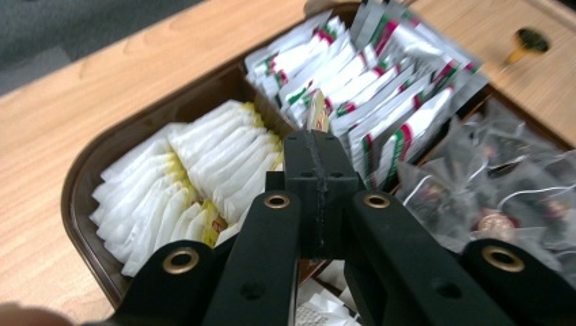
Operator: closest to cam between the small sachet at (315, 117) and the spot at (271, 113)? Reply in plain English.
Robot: Between the small sachet at (315, 117) and the spot at (271, 113), the lens is nearest to the small sachet at (315, 117).
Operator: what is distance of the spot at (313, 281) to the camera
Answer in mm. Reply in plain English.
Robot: In this image, the depth of the spot at (313, 281) is roughly 176 millimetres.
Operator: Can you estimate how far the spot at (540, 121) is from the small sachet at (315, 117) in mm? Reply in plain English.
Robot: The small sachet at (315, 117) and the spot at (540, 121) sit about 152 millimetres from each other.
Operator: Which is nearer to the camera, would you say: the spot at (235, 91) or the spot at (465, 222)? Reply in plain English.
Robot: Weighing the spot at (235, 91) against the spot at (465, 222) for camera distance, the nearer is the spot at (465, 222).
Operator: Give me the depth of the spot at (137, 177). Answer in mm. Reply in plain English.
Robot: The camera sees the spot at (137, 177) at a depth of 171 millimetres.
